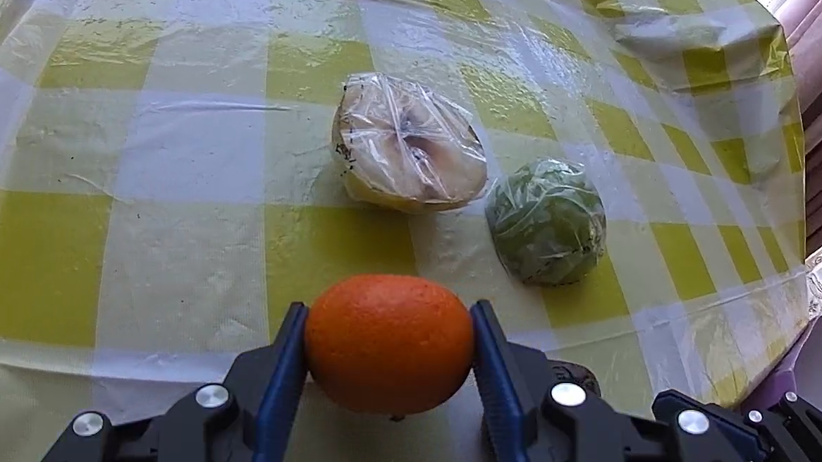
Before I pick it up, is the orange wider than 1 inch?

Yes

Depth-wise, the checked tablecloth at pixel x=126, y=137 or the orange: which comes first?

The orange

